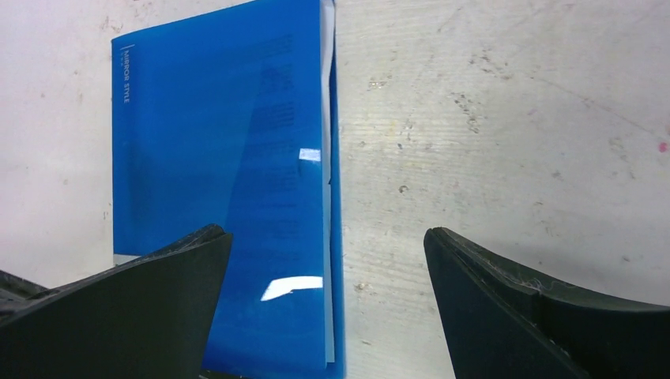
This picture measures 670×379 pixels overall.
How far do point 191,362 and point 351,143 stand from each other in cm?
18.8

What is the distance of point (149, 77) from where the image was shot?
354mm

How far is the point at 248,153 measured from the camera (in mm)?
302

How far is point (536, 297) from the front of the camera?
0.070 meters

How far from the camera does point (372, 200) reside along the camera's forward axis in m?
0.258

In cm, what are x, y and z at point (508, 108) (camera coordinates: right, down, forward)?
(11.4, -5.2, 22.0)

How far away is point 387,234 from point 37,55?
0.505 meters

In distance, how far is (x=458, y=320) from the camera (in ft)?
0.364

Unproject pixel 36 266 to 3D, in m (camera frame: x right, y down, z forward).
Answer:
(-0.384, 0.100, 0.439)

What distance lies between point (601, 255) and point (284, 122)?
0.237 metres

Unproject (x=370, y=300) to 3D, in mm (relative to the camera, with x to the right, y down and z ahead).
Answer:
(29, 84, 258)

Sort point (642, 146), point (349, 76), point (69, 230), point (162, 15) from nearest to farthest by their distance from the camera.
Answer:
point (642, 146) < point (349, 76) < point (162, 15) < point (69, 230)

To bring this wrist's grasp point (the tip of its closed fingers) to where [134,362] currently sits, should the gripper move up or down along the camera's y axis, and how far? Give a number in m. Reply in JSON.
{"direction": "down", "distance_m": 0.023}

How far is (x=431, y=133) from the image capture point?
240mm

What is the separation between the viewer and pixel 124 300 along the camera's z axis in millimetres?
76

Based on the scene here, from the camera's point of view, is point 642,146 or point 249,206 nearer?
point 642,146

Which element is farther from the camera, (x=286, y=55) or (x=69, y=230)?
(x=69, y=230)

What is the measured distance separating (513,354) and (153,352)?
0.291 feet

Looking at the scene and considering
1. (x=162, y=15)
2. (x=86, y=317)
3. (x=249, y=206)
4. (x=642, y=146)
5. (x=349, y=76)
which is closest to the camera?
(x=86, y=317)

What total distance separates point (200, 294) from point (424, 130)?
0.183m

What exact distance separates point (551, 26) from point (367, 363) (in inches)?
10.34

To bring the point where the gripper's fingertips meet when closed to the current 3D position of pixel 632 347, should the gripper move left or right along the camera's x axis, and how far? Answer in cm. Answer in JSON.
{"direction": "right", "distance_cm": 4.8}

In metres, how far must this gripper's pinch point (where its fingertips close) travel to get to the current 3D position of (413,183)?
0.116

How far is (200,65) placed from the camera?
1.066 feet

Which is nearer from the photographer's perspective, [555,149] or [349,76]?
[555,149]

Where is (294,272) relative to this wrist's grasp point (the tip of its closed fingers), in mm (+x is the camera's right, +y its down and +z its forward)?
(-28, 50, 132)

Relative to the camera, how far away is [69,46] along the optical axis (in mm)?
410
